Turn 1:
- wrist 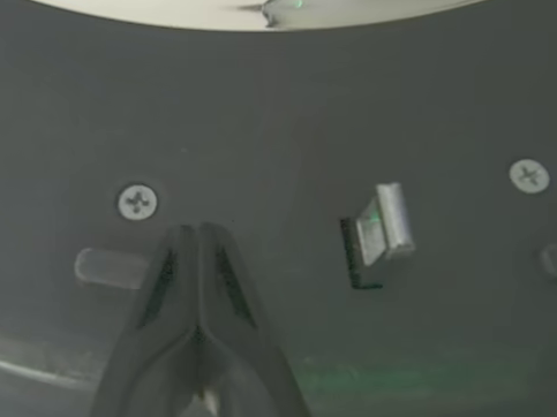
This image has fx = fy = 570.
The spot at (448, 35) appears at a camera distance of 136 millimetres.
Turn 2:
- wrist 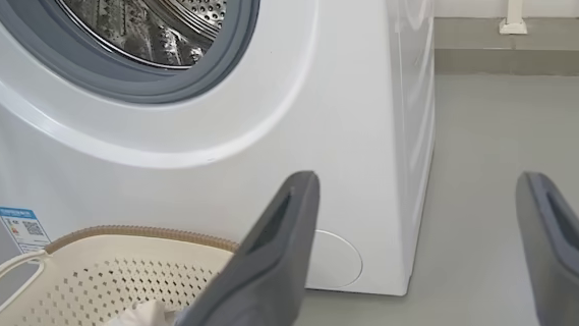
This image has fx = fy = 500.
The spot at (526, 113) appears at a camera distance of 996 millimetres.
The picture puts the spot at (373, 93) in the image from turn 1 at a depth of 126 millimetres.
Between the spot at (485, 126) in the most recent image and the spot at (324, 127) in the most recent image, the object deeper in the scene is the spot at (485, 126) in the most recent image.
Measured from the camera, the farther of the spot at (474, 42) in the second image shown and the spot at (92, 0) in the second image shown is the spot at (474, 42) in the second image shown.
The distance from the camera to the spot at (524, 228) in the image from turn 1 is 117 millimetres.
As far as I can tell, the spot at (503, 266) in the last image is 681 millimetres from the camera.
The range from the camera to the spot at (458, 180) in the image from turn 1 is 120 millimetres.
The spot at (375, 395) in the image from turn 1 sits 105 millimetres from the camera.
